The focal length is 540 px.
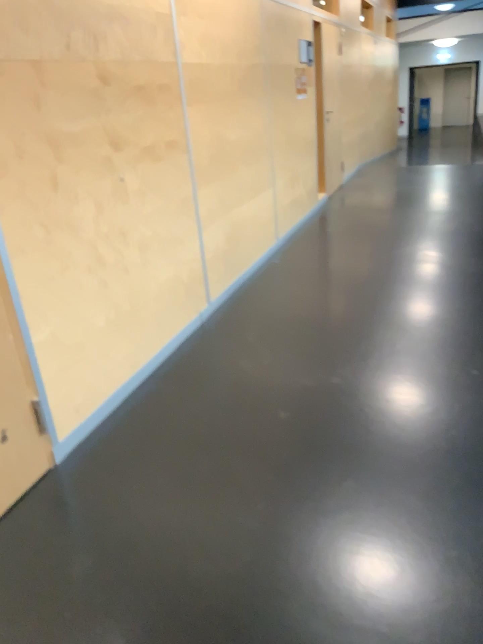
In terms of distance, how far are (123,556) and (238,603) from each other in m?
0.44

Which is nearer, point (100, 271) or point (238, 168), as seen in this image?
point (100, 271)

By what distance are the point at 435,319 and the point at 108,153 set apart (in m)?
2.12

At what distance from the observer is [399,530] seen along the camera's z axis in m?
1.77

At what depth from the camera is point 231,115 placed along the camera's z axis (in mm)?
3783

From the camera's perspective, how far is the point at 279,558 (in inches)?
67.8

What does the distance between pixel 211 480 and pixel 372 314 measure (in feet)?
5.85

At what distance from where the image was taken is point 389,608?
1.51m

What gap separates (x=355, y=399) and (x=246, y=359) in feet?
2.41

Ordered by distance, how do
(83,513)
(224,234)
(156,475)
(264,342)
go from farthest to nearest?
(224,234)
(264,342)
(156,475)
(83,513)

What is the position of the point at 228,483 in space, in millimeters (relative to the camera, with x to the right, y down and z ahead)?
(-44, 649, 2088)

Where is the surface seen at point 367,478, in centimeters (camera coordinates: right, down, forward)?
(48, 61, 203)

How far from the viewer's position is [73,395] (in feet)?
7.71

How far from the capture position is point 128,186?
2.64 m

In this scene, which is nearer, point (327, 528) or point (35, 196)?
point (327, 528)

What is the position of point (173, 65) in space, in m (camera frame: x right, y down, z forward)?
(-0.37, -1.38, 2.99)

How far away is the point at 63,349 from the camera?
2262 millimetres

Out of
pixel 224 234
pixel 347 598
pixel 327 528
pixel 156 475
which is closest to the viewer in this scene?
pixel 347 598

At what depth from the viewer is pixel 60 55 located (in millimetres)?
2146

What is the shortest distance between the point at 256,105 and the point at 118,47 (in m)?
1.90

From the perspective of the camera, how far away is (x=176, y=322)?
320 cm

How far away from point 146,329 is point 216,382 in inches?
18.5
